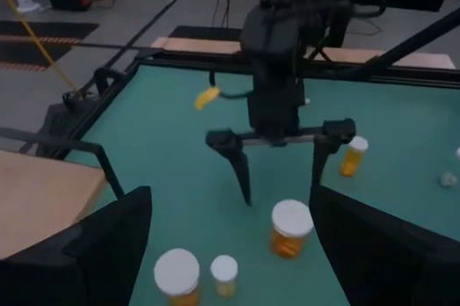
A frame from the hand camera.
left or right: which way does the white cap at [177, 267] go to reach the orange white-capped medicine bottle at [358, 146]?
A: left
B: right
Answer: B
Vertically in the frame, which direction is the white cap at [177, 267] from the orange white-capped medicine bottle: down or up?
A: up
B: down
Answer: B
